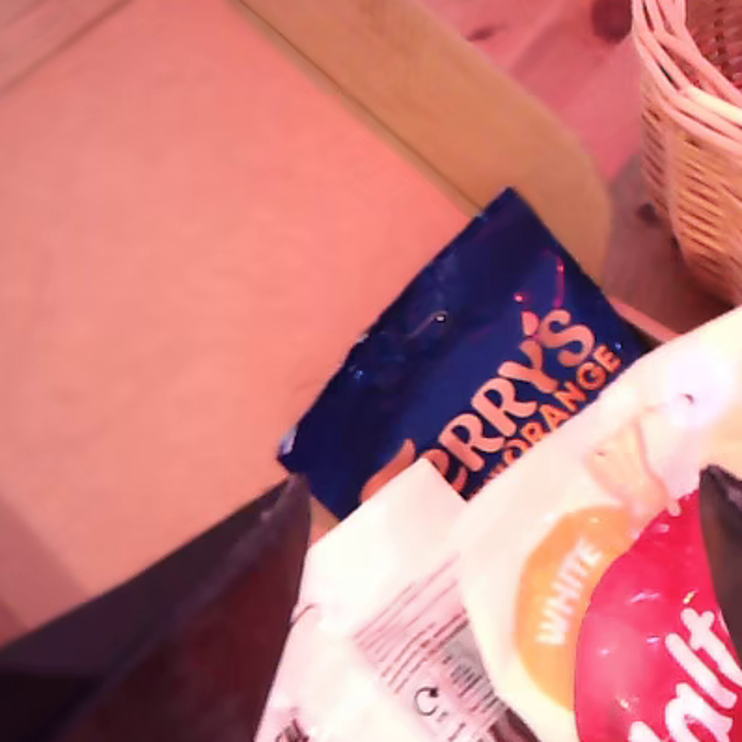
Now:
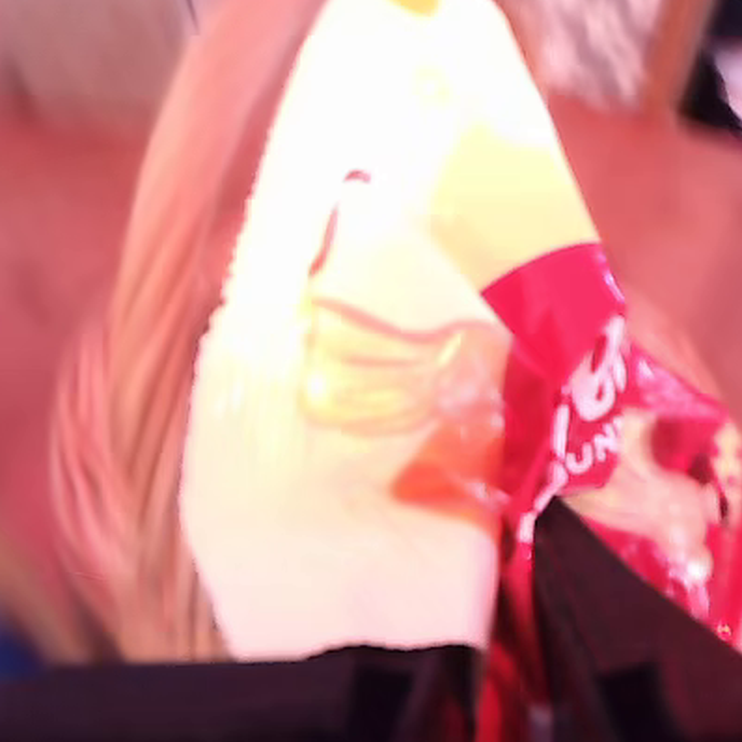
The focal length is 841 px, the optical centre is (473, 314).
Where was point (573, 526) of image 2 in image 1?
on the gripper
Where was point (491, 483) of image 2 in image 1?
moved
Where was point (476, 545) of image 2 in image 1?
moved
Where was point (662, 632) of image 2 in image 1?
on the gripper
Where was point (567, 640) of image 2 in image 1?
on the gripper
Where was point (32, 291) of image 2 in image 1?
[453, 2]
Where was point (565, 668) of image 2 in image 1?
on the gripper
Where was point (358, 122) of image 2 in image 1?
out of view
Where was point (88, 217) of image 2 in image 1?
out of view
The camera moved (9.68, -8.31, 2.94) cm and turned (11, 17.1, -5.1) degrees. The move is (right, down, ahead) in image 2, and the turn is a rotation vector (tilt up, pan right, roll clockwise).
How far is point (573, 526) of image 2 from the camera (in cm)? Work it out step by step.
In image 1: it moves with the camera, so can't triangulate
Depth by eye: about 10.8 cm
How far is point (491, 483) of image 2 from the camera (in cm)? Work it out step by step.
In image 1: it moved, so can't triangulate
Depth by eye: about 11.4 cm
